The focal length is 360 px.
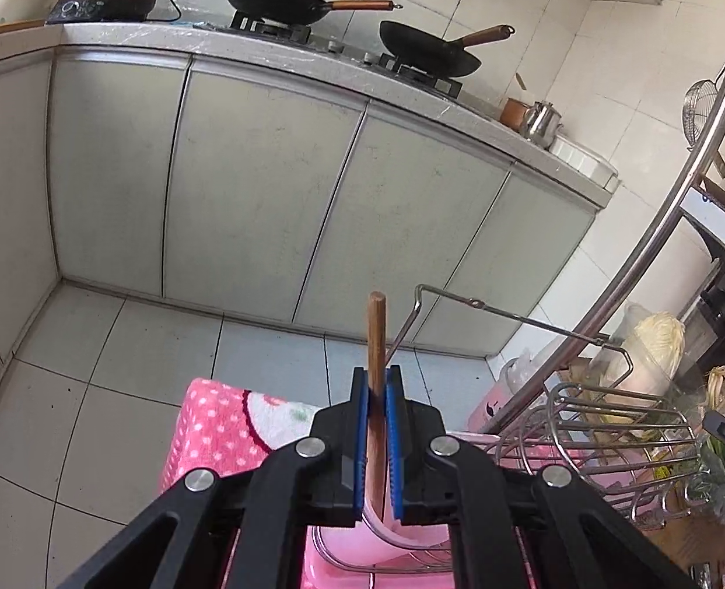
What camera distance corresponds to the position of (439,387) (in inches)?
45.83

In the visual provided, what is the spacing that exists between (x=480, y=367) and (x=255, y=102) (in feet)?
3.842

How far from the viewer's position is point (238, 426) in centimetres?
31.1

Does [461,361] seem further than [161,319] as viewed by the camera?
Yes

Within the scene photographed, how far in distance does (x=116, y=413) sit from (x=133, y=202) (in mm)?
509

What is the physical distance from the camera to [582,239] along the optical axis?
98.7 centimetres

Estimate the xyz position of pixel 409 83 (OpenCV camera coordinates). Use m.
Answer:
(0.101, -0.472, 0.701)

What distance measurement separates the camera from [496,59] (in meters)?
1.090

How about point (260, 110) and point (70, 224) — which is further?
point (70, 224)

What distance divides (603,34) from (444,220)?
106.8 centimetres

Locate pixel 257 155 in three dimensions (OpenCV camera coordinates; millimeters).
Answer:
(-232, -303, 722)

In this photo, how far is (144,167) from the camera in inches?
26.94

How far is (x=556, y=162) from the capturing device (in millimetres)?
803

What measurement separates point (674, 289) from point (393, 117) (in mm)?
811

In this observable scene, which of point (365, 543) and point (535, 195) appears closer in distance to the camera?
point (365, 543)

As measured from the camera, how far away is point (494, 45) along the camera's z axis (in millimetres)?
1054

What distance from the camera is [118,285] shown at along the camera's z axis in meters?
0.883
